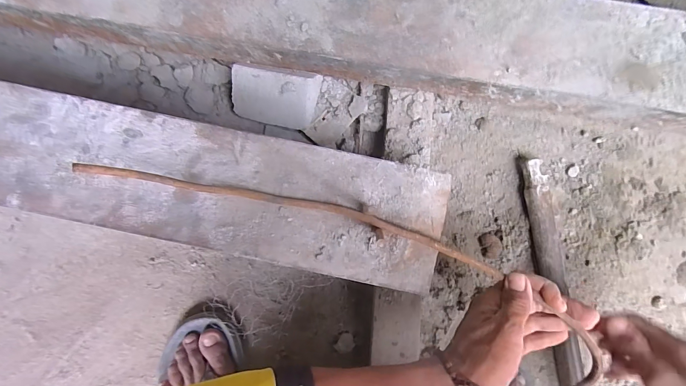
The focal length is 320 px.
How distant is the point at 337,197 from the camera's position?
31.4 centimetres

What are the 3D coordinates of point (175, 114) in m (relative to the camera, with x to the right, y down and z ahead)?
(-0.248, -0.117, 0.477)

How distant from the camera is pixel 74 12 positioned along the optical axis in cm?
38.8

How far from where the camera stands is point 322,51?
0.378 meters

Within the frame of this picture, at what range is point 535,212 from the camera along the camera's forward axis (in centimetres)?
43.8

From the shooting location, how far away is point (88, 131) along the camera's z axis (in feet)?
1.063

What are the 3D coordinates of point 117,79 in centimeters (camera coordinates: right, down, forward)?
(-33.8, -17.0, 48.3)

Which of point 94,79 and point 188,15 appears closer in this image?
point 188,15

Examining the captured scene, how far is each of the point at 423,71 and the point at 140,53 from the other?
407 millimetres

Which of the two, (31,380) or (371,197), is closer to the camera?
(371,197)

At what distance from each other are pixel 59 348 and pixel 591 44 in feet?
2.608

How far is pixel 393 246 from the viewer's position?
31.2cm

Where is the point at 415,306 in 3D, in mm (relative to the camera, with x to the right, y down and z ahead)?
(93, 145, 413)

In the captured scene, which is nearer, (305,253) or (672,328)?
(305,253)

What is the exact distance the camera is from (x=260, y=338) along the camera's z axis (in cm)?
44.9

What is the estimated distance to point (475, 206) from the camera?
0.465 m

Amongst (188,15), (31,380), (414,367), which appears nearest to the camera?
(414,367)

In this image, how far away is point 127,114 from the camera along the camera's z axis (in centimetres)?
32.2

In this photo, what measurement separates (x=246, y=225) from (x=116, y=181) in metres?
0.138

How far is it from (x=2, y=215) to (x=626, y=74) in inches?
33.20

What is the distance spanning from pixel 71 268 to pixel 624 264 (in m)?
0.789

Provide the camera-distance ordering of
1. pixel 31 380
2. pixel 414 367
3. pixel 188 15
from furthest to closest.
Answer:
pixel 31 380 → pixel 188 15 → pixel 414 367

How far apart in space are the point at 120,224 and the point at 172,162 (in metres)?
0.079
